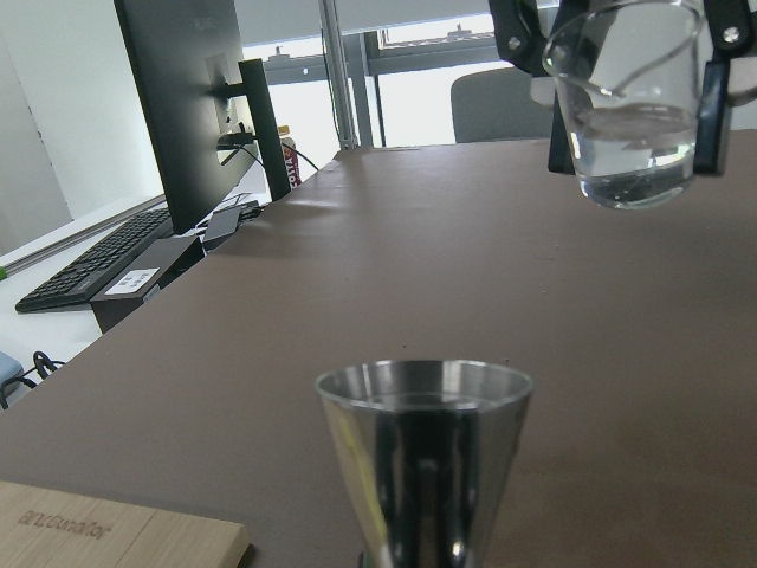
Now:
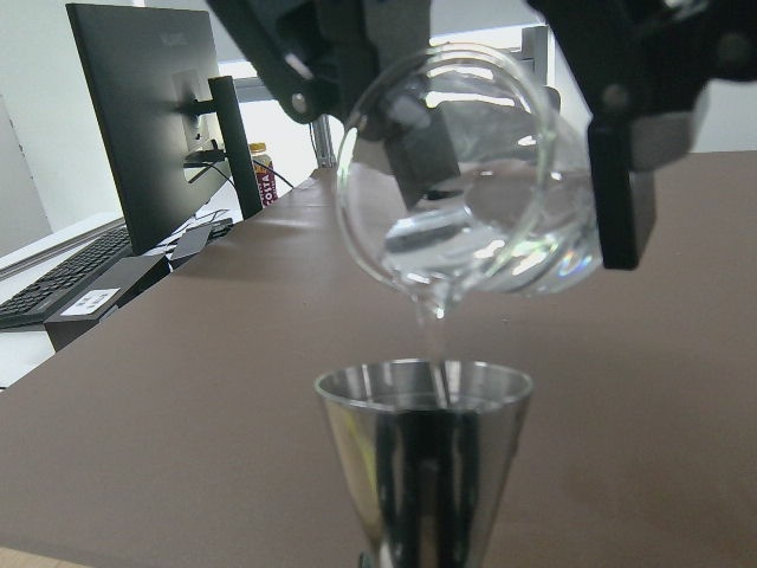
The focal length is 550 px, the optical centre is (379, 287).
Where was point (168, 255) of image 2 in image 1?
[200, 236]
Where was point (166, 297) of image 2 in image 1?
[209, 275]
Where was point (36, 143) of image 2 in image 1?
[55, 130]
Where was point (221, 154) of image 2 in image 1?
[250, 136]
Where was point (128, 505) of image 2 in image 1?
[204, 462]
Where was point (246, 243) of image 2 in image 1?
[280, 223]
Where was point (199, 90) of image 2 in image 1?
[228, 73]
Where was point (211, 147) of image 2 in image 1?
[238, 130]
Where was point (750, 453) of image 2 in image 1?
out of view
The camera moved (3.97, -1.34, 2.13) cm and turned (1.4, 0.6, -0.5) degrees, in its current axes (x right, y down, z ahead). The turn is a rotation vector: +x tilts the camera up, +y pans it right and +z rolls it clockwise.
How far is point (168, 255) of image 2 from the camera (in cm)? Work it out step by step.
In image 1: (200, 236)
Lens distortion: small
Corrected for the turn = (200, 236) rotated by (-1.4, -0.6, 0.5) degrees = (194, 248)
Parallax in x = 194 - 168 = 26 px
Pixels from centre = 194 - 379 = -185 px
Depth = (focal length × move right - pixels from centre × move ahead) / parallax = (550 × 3.97 - (-185) × 2.13) / 26 = (2183.5 - (-394.05)) / 26 = 2577.55 / 26 = 99.1 cm
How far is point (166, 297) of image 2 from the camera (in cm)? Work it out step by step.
In image 1: (209, 275)
Lens distortion: small
Corrected for the turn = (209, 275) rotated by (-1.4, -0.6, 0.5) degrees = (203, 287)
Parallax in x = 203 - 166 = 37 px
Pixels from centre = 203 - 379 = -176 px
Depth = (focal length × move right - pixels from centre × move ahead) / parallax = (550 × 3.97 - (-176) × 2.13) / 37 = (2183.5 - (-374.88)) / 37 = 2558.38 / 37 = 69.1 cm
